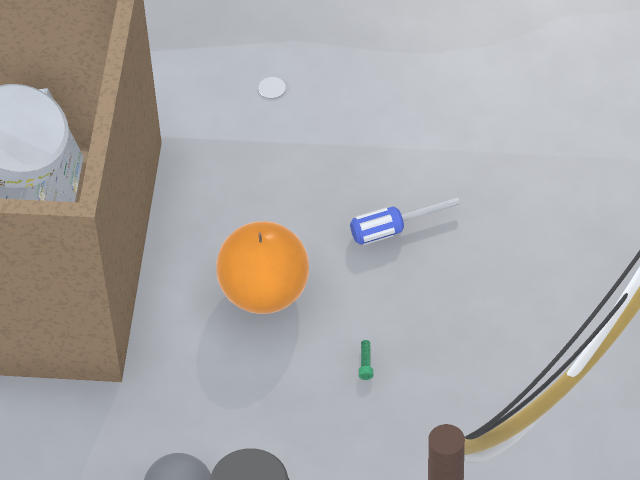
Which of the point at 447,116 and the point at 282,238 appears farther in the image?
the point at 447,116

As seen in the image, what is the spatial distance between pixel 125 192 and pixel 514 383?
356 mm

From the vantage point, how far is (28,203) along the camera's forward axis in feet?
6.209

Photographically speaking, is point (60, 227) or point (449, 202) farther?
point (449, 202)

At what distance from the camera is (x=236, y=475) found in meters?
1.880

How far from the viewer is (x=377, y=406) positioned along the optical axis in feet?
6.669

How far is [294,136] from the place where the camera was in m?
2.214

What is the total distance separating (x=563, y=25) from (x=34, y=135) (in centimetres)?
53.1

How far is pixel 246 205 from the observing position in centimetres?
216.7

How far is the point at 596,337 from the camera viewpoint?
1.847 m

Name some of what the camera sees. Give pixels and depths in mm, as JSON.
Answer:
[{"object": "coin", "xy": [271, 88], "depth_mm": 2247}]

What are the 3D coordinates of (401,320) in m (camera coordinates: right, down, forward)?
(0.069, 0.068, 2.085)

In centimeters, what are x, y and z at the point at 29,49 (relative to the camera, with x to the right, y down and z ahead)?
(-24.7, -16.2, 211.0)

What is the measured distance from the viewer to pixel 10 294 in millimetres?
1971

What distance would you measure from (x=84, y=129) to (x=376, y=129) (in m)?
0.260

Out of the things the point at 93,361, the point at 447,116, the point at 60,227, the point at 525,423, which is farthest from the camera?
the point at 447,116

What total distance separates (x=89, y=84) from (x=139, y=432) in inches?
12.48

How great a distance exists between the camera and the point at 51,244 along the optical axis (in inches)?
75.35
